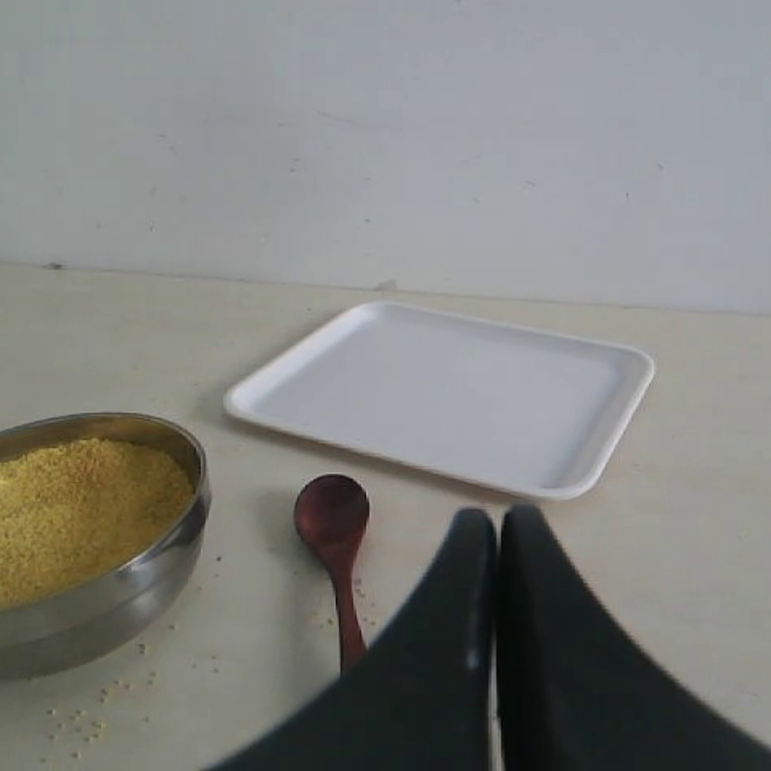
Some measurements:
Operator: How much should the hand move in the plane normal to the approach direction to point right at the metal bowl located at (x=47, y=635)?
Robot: 17.2 cm to the left, 13.7 cm down
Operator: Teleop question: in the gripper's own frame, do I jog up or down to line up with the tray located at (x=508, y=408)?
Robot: down
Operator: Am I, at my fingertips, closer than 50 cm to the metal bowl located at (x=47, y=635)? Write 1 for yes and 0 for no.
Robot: 1
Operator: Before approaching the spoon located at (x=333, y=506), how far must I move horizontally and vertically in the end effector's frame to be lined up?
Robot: 8.8 cm to the left, 15.6 cm down
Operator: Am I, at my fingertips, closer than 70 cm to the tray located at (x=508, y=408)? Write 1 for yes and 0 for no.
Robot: 1
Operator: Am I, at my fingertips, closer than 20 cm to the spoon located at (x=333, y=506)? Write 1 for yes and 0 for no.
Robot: 0
